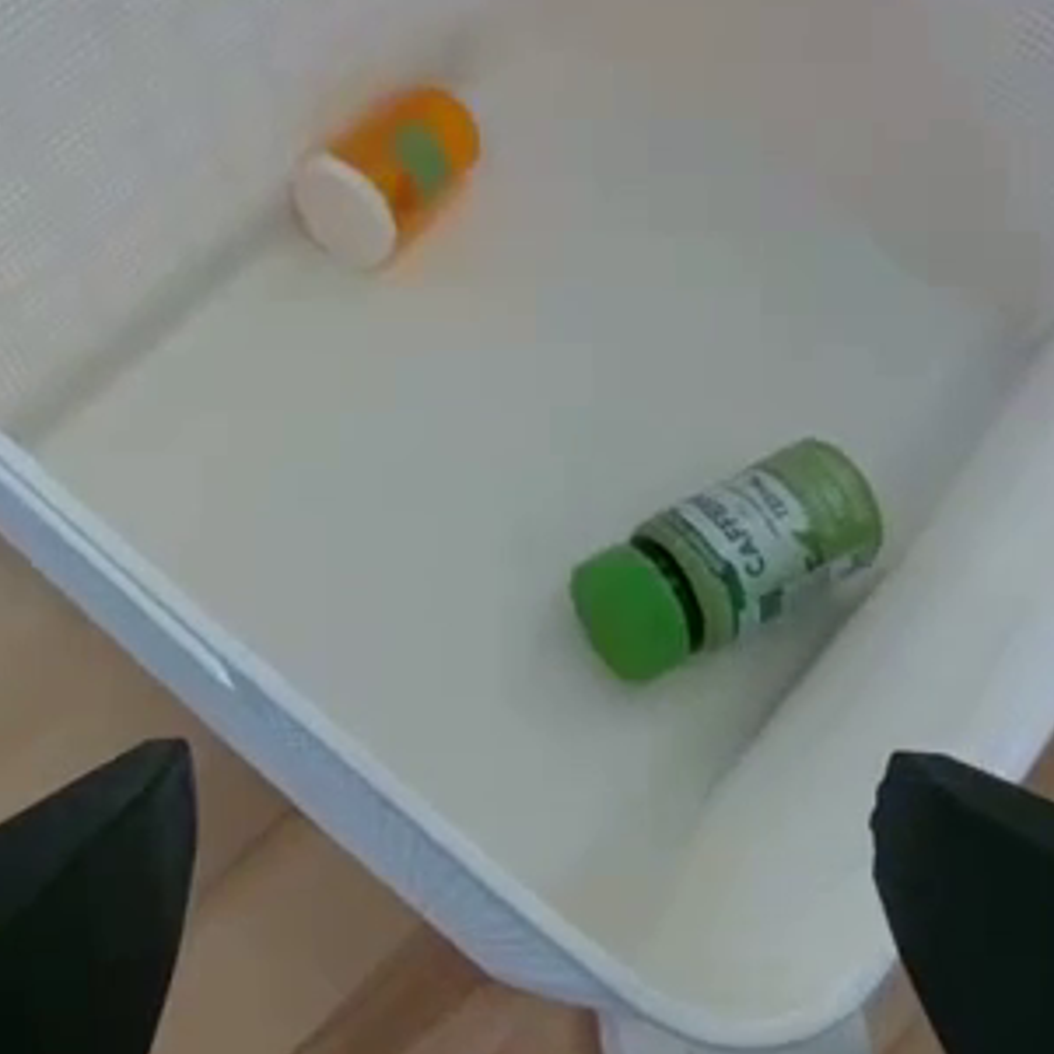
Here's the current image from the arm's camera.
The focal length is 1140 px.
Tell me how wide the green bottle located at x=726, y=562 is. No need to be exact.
around 2 in
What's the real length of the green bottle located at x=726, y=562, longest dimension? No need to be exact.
around 4 in
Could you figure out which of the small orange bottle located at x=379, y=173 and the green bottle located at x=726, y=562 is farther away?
the small orange bottle
